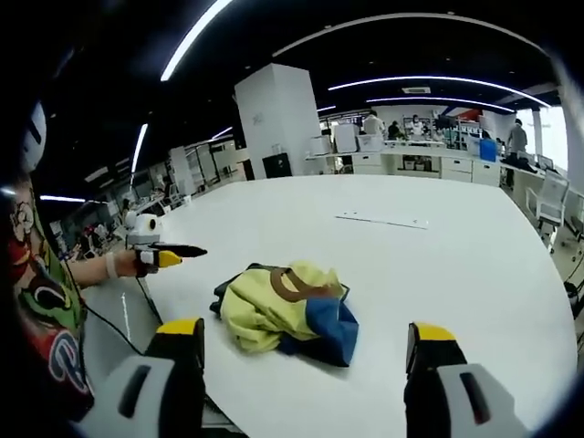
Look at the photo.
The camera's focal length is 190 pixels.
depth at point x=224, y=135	18 ft
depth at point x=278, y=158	9 ft
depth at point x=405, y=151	7 ft
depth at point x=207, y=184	18 ft
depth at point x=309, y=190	3 ft
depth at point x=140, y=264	1 ft
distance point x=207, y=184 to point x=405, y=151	19 ft
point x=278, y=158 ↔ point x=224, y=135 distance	14 ft
